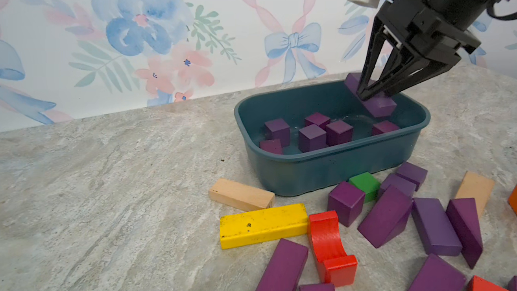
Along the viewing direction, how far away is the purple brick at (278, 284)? 0.219 m.
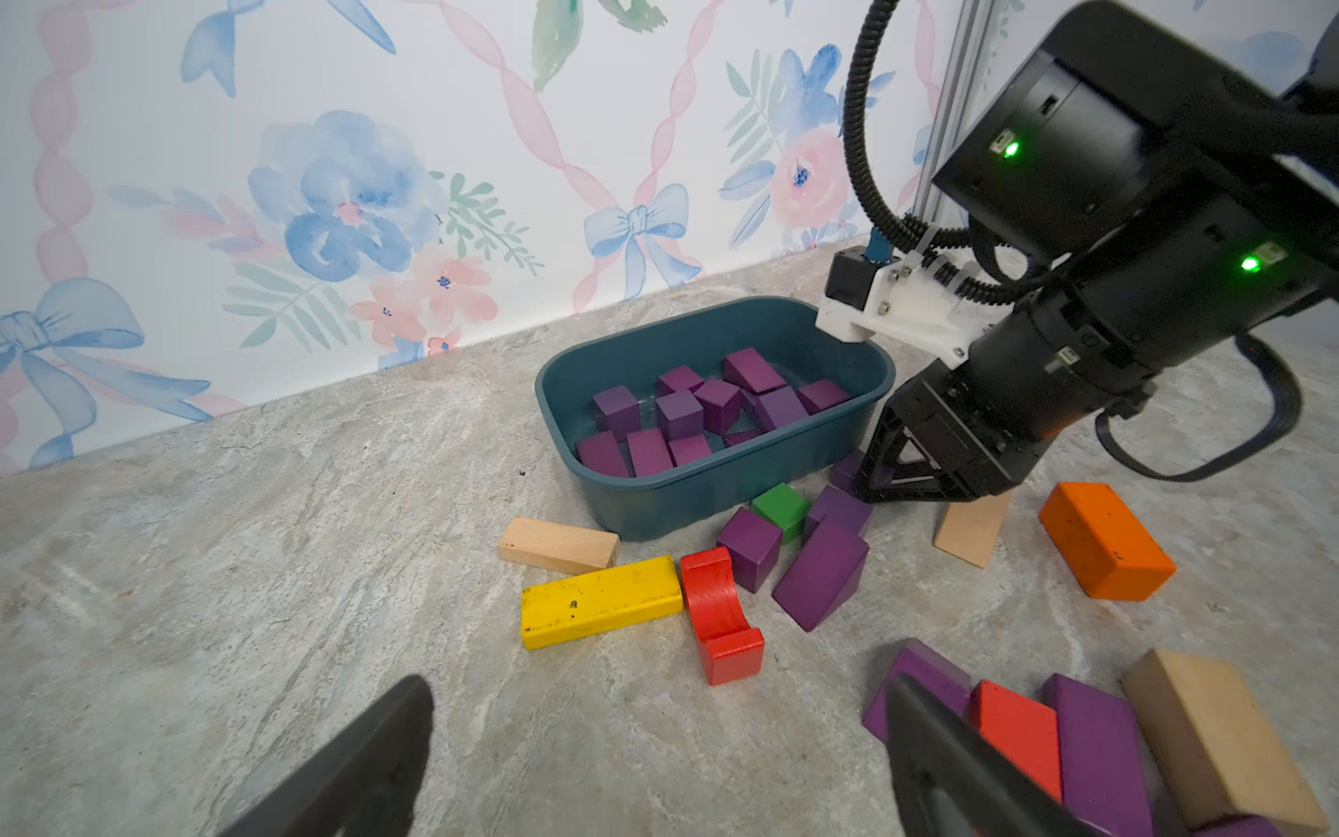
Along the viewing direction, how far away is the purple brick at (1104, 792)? 0.187 m.
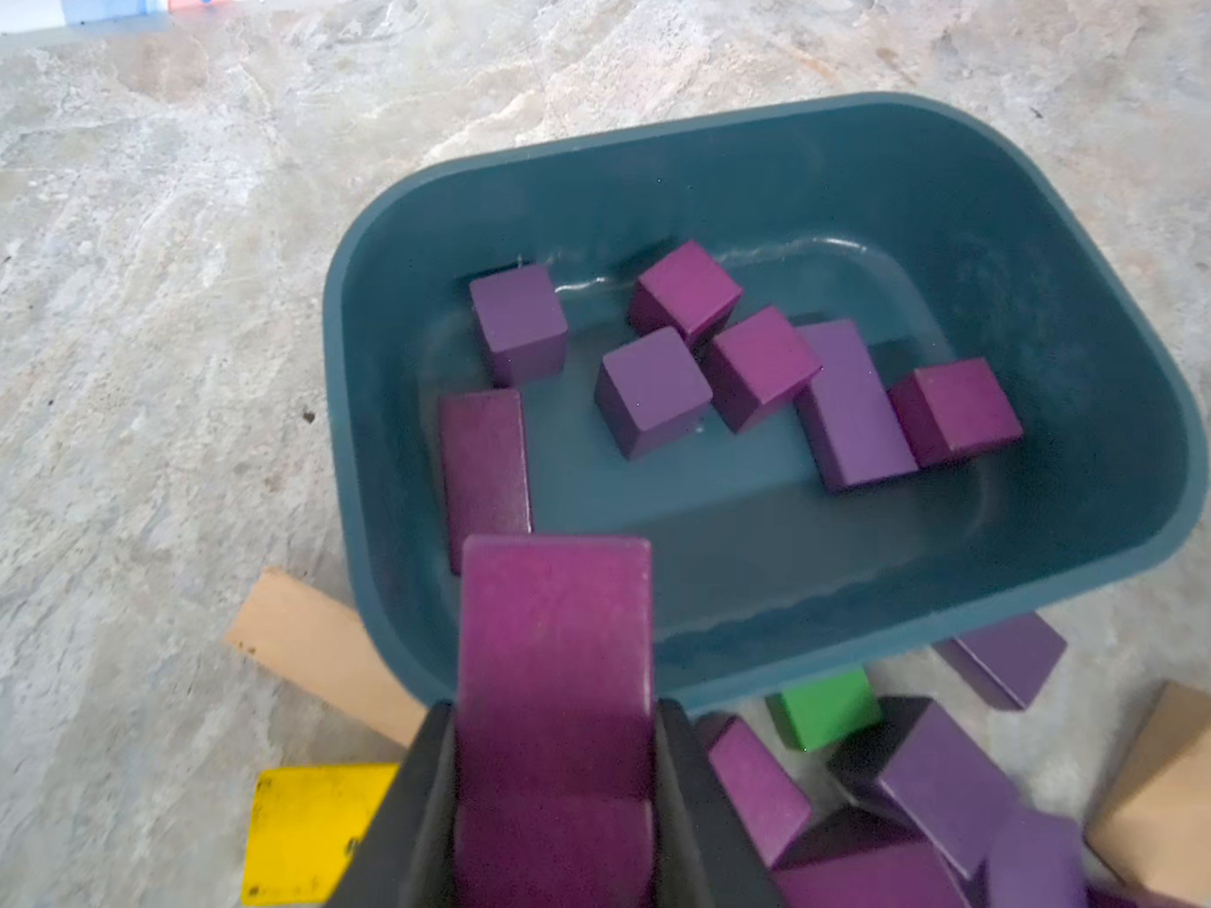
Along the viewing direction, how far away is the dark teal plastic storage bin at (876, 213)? 0.248 m.
